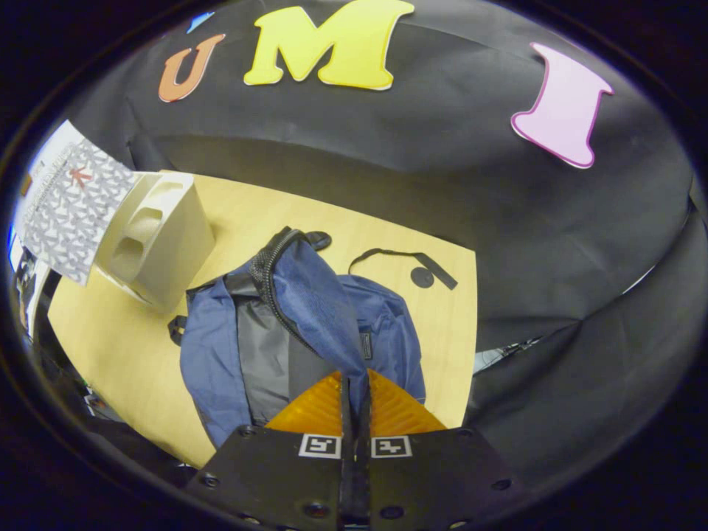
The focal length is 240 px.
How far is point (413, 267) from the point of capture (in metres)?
0.54

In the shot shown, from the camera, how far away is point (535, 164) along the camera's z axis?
0.30 metres

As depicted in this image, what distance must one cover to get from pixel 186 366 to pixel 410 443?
1.316 feet

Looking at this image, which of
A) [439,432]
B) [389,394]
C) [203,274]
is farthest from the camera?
[203,274]

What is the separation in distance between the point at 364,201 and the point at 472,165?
0.926 feet

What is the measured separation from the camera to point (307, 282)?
0.411 ft

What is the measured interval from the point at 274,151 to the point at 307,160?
0.309 ft

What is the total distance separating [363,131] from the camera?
401mm

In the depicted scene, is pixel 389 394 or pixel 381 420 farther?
pixel 389 394

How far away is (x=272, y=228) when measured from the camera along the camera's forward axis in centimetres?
55.5

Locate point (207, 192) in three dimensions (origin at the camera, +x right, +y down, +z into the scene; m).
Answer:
(-0.444, -0.268, 0.619)

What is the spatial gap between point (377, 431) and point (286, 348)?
1.092 feet

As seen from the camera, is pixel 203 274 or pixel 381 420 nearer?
pixel 381 420

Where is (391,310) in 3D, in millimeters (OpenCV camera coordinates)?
(68, 91, 428)

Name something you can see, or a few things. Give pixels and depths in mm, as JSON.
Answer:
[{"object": "schoolbag", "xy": [300, 325], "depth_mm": 115}, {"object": "bookshelf", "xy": [158, 236], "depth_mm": 300}]

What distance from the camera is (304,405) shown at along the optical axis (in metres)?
0.09

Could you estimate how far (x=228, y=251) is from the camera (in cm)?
49.7

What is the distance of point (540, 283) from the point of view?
508 millimetres
